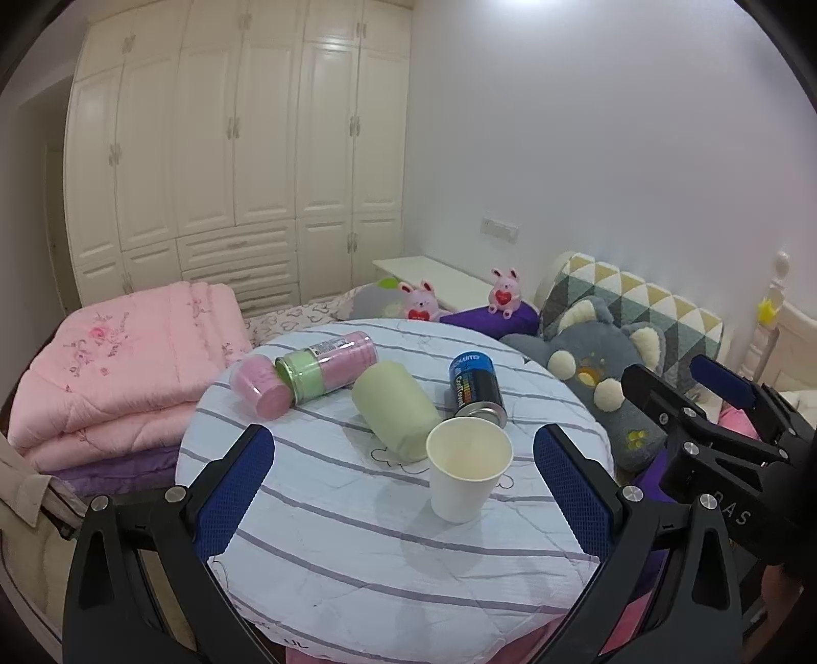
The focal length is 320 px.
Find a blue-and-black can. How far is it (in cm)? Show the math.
Pixel: (472, 374)
Opposite edges: (453, 394), (498, 387)
Size in the image = √((498 − 453)² + (394 − 387)²) = 46 px
True size ≈ 5.5 cm
Depth = focal length × true size ÷ size in the image = 320 × 5.5 ÷ 46 = 38.3 cm
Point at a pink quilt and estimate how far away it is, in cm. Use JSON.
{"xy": [140, 402], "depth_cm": 58.9}
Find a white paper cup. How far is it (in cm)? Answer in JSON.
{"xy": [469, 450], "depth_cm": 28.0}
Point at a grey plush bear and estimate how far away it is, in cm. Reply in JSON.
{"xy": [588, 353], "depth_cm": 79.1}
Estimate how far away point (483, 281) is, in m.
1.645
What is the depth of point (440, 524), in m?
0.253
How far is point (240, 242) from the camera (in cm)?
169.2
